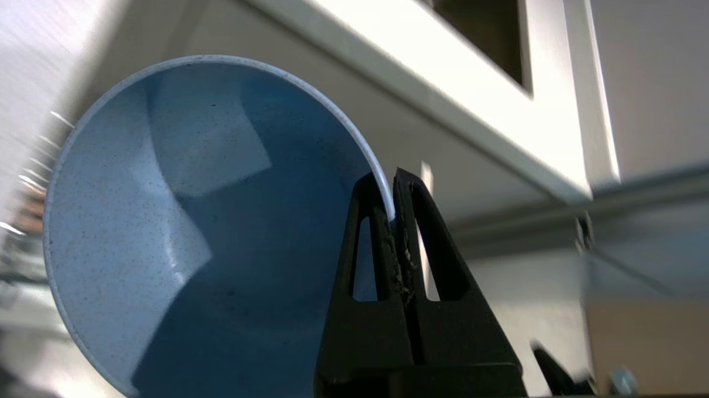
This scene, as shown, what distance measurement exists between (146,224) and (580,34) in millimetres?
861

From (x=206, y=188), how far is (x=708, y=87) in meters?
0.699

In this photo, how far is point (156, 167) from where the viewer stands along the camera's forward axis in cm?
16.3

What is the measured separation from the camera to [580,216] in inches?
27.48

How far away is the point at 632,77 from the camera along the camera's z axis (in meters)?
0.631

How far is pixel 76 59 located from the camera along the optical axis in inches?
10.23

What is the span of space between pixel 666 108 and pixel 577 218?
0.228m

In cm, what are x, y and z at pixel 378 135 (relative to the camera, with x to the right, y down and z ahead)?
(3.3, -9.0, 53.6)

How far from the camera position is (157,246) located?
0.167 m

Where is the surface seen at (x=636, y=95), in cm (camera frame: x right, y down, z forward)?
(46.7, -17.2, 61.7)

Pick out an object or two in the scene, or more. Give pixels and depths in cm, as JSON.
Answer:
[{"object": "pale blue bowl", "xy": [208, 219], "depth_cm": 17.4}]

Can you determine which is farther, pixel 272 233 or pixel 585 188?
pixel 585 188

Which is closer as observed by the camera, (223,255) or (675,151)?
(223,255)

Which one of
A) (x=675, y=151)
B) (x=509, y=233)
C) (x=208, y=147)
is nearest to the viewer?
(x=208, y=147)

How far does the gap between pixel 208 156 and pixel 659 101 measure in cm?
69.7

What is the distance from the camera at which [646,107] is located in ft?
1.963

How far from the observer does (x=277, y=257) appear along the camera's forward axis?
17.2 centimetres

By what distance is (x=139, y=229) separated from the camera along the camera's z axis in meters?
0.163
